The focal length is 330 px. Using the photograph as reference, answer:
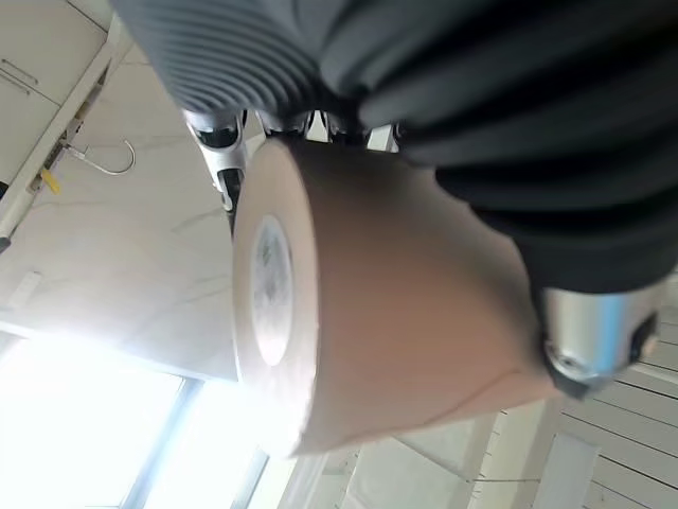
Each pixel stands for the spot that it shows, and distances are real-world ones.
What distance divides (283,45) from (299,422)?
81mm

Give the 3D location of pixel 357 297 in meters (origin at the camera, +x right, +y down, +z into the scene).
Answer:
(0.002, 0.005, 0.073)

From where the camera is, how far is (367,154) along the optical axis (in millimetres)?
97

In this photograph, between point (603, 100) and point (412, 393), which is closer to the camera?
point (603, 100)

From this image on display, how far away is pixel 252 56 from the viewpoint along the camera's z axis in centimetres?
7.3

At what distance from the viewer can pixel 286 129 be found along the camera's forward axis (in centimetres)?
11.2

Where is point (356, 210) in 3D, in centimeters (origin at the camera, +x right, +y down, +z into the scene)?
(0.2, -1.6, 8.1)

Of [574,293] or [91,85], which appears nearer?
[574,293]

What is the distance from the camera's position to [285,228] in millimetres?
88

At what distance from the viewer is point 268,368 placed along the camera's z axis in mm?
96

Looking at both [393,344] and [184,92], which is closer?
[393,344]

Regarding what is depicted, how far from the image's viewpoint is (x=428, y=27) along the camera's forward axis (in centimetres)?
4.6

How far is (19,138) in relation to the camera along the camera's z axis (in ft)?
4.14

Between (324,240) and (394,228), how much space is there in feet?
0.06

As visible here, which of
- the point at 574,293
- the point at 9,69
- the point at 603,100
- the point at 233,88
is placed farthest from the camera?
the point at 9,69

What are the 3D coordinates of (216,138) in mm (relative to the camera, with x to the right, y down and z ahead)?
(-51, -53, 131)

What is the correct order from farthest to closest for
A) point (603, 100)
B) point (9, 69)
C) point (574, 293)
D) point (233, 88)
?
1. point (9, 69)
2. point (233, 88)
3. point (574, 293)
4. point (603, 100)

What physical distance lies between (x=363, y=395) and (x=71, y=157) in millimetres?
1969

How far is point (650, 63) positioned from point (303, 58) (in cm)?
6.3

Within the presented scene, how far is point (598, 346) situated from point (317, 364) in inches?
2.49

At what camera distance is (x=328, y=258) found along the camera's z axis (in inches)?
2.90

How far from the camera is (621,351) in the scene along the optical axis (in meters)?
0.08
